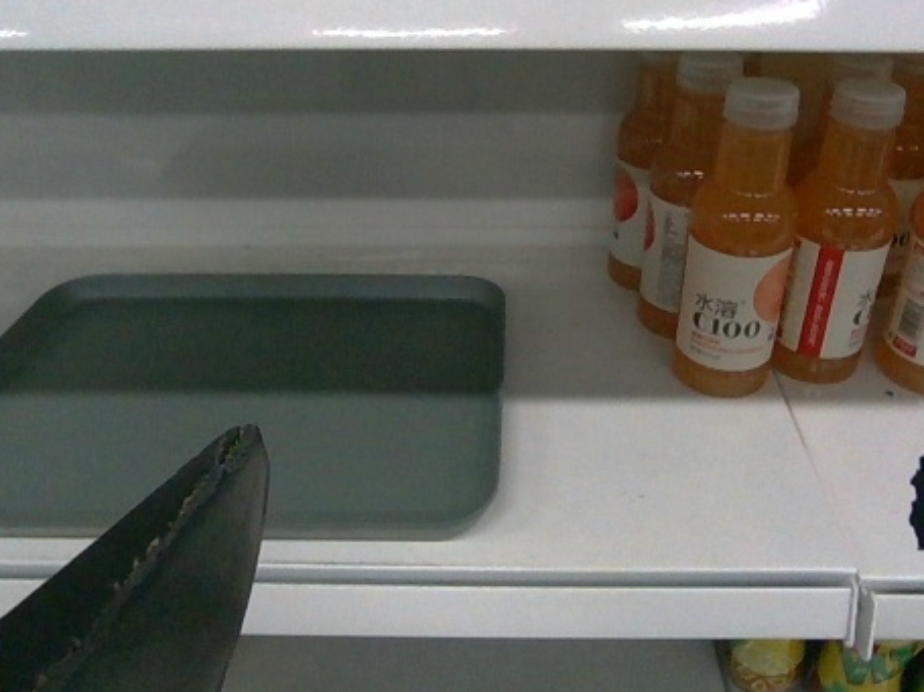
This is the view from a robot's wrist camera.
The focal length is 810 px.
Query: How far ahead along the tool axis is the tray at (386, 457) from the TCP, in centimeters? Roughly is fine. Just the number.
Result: 27
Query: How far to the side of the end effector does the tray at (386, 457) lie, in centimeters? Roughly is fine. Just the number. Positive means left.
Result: 8
